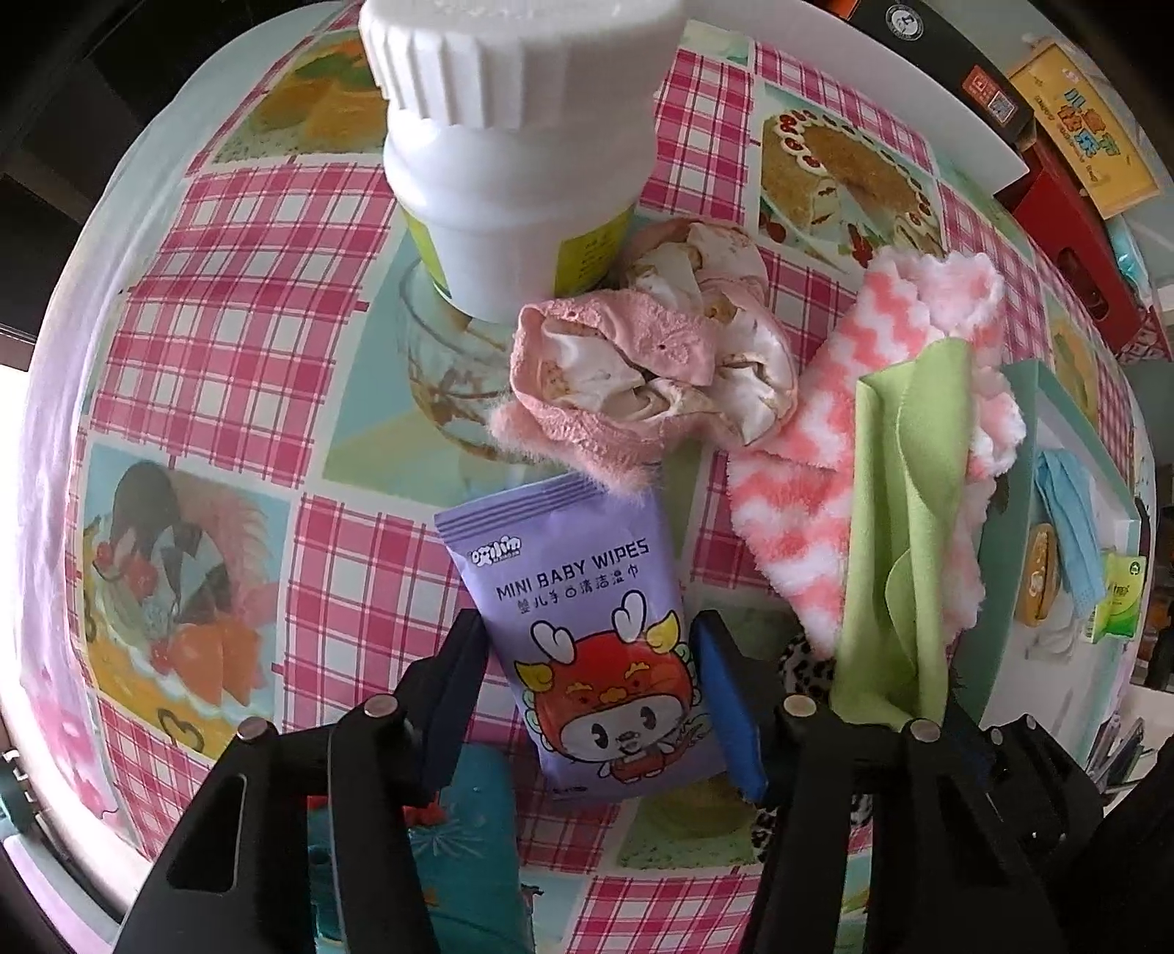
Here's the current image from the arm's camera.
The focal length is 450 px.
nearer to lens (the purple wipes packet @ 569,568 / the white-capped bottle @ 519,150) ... white-capped bottle
